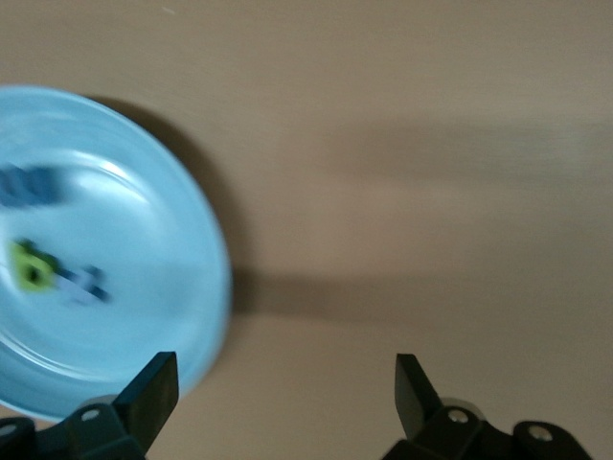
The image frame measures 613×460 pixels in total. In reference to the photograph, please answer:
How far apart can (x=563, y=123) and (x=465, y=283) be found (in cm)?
10.3

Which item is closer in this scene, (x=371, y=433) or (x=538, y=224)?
(x=538, y=224)

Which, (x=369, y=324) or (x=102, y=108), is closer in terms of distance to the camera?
(x=102, y=108)

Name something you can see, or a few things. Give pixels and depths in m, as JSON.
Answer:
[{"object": "blue plate", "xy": [115, 249], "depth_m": 0.227}]

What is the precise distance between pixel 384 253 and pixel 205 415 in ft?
0.549

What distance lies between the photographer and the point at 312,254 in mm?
225

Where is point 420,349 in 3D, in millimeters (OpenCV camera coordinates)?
(71, 74, 237)

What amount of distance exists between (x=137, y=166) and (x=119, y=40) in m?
0.068

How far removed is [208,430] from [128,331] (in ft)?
0.298

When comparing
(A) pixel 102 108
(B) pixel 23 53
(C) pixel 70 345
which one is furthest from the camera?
(C) pixel 70 345

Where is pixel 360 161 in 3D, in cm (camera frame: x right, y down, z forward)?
(2.9, -4.1, 21.1)

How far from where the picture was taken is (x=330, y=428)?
0.254 metres

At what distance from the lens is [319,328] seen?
0.237m

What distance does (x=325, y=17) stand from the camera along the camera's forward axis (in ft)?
0.638

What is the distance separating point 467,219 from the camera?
21.6 cm

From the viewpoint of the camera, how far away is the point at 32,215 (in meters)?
0.224

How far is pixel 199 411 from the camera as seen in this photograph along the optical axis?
0.256 m

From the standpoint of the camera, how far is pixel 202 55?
7.93 inches
